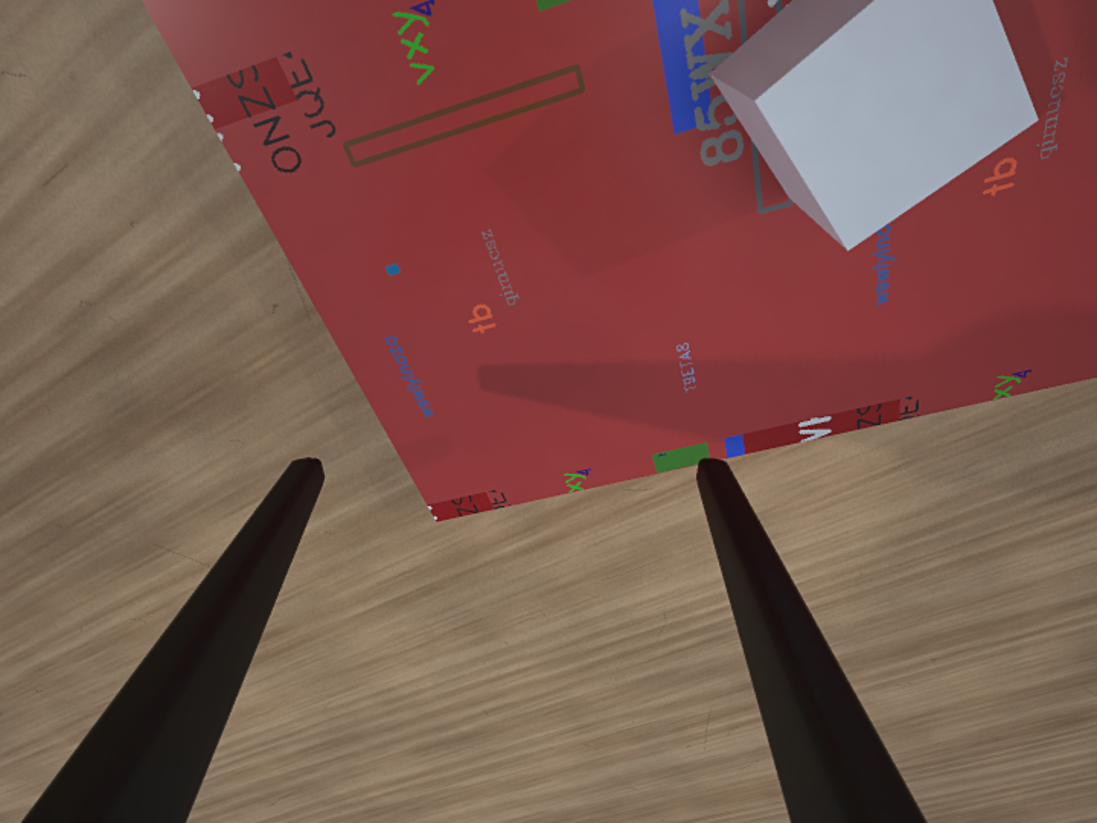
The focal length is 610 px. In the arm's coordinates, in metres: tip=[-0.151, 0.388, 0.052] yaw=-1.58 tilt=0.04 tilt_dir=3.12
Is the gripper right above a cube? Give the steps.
Cube: pixel (875, 102)
Where the gripper would land: (518, 361)
Offset right in the image ≈ 0.052 m
Offset up in the image ≈ 0.060 m
Image right, in the arm's axes = (cos(yaw), sin(yaw)) = (cos(-1.58), sin(-1.58)) = (-0.009, -1.000)
Image up, in the arm's axes = (-sin(yaw), cos(yaw)) = (1.000, -0.009)
Move = offset right · image right + offset up · image up = 0.052 · (-0.009, -1.000) + 0.060 · (1.000, -0.009) = (0.060, -0.053) m
New position = tip + move = (-0.151, 0.388) + (0.060, -0.053) = (-0.091, 0.335) m
Distance to move = √(0.060² + (-0.053)²) = 0.080 m
Lined up (within 0.02 m)? 0.080 ≥ 0.02, so no
